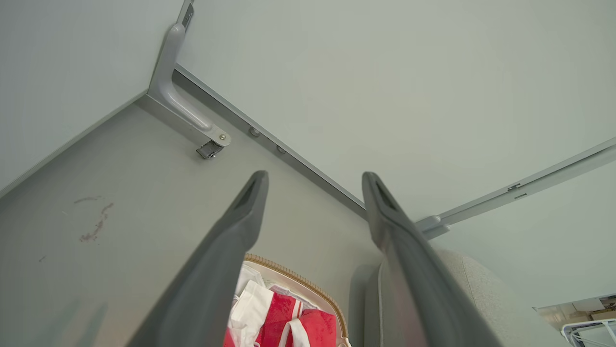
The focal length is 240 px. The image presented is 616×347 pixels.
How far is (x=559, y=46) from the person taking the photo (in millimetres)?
435

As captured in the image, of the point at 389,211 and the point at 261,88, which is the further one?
the point at 261,88

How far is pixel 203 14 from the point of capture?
50.3 centimetres

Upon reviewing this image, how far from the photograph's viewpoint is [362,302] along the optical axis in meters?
0.703

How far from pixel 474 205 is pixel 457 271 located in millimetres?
350

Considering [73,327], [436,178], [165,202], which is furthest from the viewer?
[436,178]

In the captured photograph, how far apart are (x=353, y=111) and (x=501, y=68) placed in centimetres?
32.5

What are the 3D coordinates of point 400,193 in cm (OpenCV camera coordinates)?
(30.3, 9.2, 77.6)

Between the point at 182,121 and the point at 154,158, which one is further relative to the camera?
the point at 182,121

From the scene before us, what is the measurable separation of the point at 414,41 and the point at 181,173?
0.588m

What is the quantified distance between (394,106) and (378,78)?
86 mm

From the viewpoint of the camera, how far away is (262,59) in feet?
1.811

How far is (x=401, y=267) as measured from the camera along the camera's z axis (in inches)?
2.67

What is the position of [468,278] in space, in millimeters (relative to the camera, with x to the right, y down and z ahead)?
(350, 250, 502)

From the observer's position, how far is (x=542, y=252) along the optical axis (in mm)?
870

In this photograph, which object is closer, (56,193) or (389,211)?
(389,211)

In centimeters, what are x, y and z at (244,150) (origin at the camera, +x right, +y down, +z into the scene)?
(-19.5, -4.4, 70.5)

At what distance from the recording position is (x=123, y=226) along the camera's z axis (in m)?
0.418

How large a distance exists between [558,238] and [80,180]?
4.605 feet

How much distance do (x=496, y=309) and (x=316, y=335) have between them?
392 millimetres

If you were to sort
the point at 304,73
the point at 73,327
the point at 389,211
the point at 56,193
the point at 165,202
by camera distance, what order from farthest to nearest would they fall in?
the point at 304,73 > the point at 165,202 > the point at 56,193 > the point at 73,327 > the point at 389,211

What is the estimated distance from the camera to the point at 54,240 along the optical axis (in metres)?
0.345

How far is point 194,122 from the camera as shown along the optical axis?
21.17 inches
